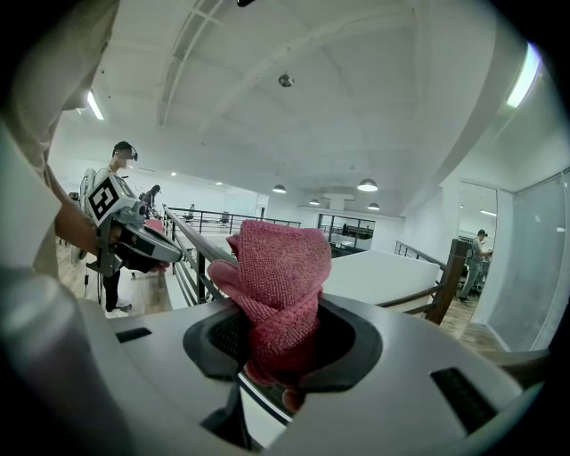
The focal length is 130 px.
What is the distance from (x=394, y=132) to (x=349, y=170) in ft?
7.908

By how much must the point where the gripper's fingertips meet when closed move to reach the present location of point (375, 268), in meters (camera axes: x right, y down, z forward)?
(1.136, 0.484, 1.294)

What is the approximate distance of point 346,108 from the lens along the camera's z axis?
2241mm

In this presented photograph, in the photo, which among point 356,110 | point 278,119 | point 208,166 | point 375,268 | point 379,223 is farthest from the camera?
point 379,223

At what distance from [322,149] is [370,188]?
199.6cm

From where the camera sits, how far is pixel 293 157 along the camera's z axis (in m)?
4.660

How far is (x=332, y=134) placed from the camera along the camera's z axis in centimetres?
320.0

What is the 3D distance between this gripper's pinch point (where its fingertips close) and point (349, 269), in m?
1.829

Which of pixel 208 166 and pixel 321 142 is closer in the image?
pixel 321 142

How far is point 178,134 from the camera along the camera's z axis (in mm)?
3241

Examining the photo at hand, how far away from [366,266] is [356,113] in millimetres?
3191

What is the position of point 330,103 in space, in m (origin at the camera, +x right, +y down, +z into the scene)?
(1.056, -2.631, 2.248)

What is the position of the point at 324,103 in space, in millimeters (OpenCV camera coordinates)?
(925, -2645, 2284)

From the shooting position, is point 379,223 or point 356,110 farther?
point 379,223

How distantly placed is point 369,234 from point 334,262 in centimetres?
644.6

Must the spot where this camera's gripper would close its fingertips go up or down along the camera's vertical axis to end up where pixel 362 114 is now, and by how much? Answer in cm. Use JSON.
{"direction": "up", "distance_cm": 252.9}

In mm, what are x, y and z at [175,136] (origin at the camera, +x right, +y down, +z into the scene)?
(-3503, -2865, 3212)

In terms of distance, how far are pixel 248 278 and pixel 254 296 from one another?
0.049 ft

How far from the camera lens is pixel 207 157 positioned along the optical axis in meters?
4.245

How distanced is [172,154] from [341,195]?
282.77 inches

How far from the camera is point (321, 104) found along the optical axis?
2.333 meters

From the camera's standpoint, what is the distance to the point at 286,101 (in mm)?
2423

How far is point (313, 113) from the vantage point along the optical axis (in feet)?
8.663

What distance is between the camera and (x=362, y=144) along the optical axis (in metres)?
3.206

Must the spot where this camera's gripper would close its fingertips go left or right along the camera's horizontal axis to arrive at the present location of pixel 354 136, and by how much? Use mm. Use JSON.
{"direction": "right", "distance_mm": 1955}

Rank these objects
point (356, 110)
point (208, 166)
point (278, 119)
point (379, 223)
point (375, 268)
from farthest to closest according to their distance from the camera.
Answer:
point (379, 223), point (208, 166), point (278, 119), point (356, 110), point (375, 268)

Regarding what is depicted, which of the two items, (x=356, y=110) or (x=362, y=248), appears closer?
(x=356, y=110)
